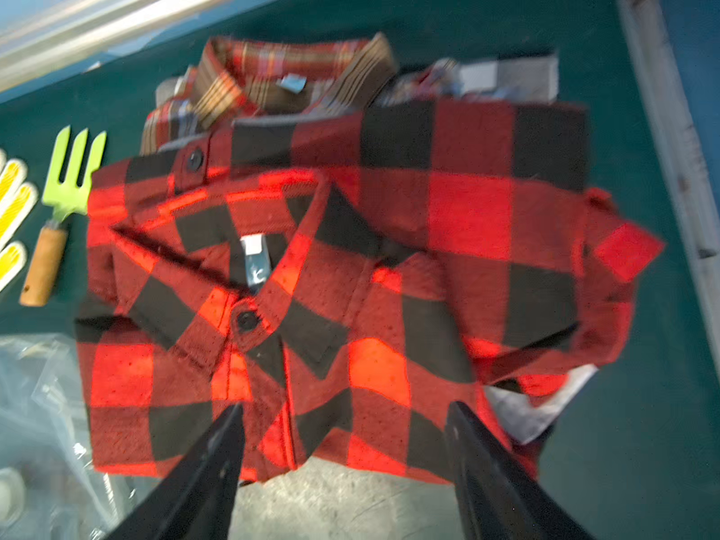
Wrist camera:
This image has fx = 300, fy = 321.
| estimated depth of the point at (620, 280) | 17.8cm |
| distance camera to the point at (460, 134) | 17.0cm |
| Distance (the point at (111, 149), the point at (287, 275)) | 31.8cm |
| range to the point at (111, 149) | 31.9cm |
| line length the point at (191, 220) to the point at (140, 474) | 15.0cm |
| depth of the point at (287, 275) | 16.3cm |
